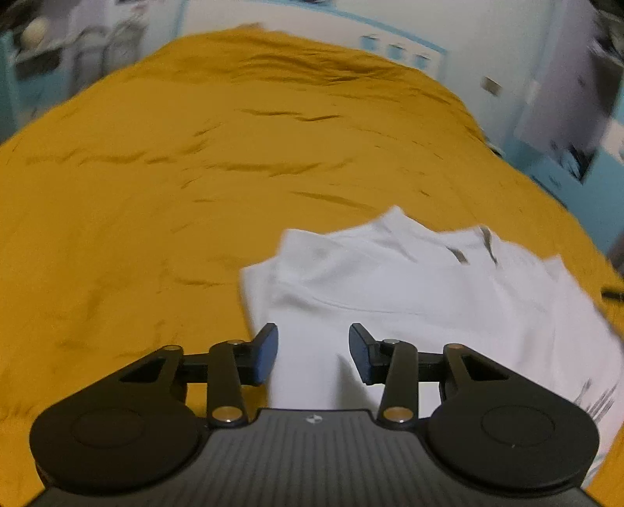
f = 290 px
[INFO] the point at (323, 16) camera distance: 48.4 in
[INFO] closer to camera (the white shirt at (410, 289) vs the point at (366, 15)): the white shirt at (410, 289)
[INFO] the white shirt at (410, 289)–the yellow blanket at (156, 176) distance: 12.4 in
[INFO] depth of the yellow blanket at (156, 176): 12.3 in
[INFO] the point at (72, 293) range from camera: 6.4 in
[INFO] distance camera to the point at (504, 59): 54.1 in
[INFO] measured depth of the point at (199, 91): 26.7 in
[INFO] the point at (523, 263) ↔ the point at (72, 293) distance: 20.3 in
